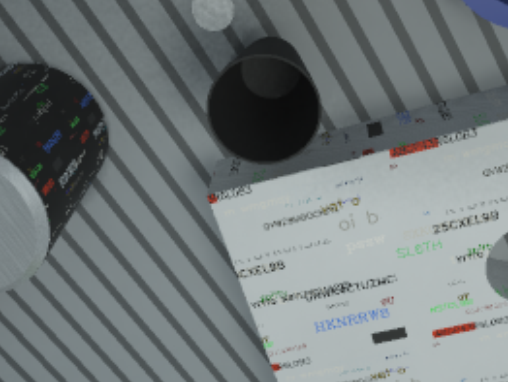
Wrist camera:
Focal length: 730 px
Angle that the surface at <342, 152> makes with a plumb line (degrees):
1
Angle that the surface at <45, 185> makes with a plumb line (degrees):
1
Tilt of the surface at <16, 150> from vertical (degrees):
0
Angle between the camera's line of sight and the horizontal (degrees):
64
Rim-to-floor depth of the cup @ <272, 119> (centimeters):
6.2
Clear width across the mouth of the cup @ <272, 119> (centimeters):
4.8
